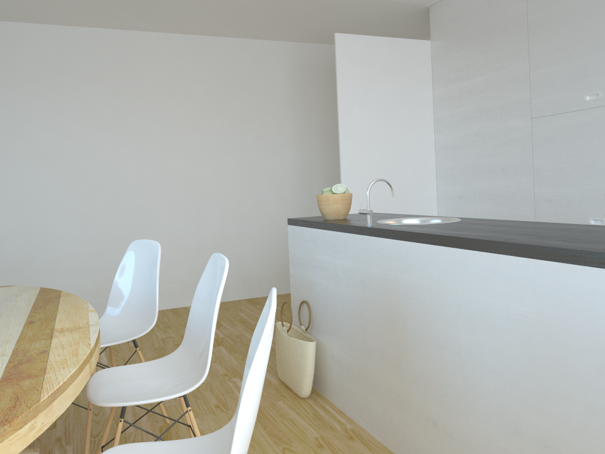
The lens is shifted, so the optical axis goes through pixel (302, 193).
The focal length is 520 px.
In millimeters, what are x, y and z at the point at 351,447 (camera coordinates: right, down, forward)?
(215, 1101, 2275)

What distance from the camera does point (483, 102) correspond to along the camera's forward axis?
13.6ft

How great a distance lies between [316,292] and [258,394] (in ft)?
5.74

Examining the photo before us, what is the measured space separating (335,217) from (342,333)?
25.5 inches

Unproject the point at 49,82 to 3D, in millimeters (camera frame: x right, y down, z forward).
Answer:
(-2281, -1007, 4722)

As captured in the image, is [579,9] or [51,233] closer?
[579,9]

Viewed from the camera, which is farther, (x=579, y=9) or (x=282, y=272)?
(x=282, y=272)

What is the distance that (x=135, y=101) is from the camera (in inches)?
197

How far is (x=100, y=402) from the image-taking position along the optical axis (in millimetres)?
1681

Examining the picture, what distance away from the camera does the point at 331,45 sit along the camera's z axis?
5827mm

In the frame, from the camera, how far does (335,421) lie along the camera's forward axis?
99.5 inches

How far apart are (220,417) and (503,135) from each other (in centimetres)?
282

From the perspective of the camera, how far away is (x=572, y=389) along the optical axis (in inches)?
54.1

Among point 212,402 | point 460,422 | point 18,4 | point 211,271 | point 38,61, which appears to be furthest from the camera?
point 38,61

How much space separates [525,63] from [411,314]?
2.49m

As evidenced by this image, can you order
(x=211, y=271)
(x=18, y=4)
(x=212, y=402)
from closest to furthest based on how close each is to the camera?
(x=211, y=271) → (x=212, y=402) → (x=18, y=4)

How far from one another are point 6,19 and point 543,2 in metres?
4.33

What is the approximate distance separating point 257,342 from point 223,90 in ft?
14.2

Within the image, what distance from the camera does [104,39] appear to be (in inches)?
193

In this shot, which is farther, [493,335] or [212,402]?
[212,402]

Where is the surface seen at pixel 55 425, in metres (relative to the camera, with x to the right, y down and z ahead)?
(-1.24, 1.16, 2.62)

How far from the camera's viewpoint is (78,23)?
4.72 m

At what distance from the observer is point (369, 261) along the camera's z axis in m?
2.32
